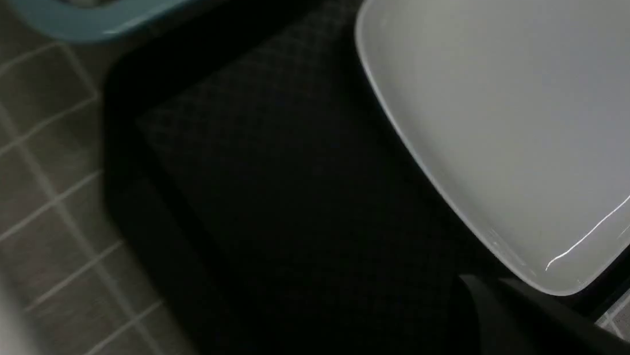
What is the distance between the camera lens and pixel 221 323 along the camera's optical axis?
0.871 feet

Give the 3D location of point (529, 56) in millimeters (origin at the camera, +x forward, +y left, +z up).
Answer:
(358, -145, 82)

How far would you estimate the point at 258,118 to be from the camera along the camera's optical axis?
12.25 inches

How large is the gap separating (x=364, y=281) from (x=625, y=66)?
0.24 m

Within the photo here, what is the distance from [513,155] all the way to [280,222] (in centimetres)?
16.0

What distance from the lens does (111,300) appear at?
0.27 metres

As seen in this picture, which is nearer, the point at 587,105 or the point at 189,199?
the point at 189,199

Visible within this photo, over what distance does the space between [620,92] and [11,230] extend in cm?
39.7

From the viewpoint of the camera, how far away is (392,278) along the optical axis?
318 mm

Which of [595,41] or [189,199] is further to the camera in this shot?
[595,41]

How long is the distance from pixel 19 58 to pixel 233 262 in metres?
0.16

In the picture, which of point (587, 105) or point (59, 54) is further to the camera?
point (587, 105)

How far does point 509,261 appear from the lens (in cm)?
31.6

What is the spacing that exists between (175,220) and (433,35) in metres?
0.20

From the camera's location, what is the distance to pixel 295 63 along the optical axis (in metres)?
0.32

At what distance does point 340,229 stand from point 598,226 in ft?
0.57

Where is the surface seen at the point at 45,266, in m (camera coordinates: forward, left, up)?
(0.268, 0.141, -0.046)

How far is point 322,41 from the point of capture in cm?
32.8

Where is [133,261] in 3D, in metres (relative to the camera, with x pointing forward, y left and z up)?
(0.279, 0.099, -0.046)

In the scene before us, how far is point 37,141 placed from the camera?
10.84 inches

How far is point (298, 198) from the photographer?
31.0cm
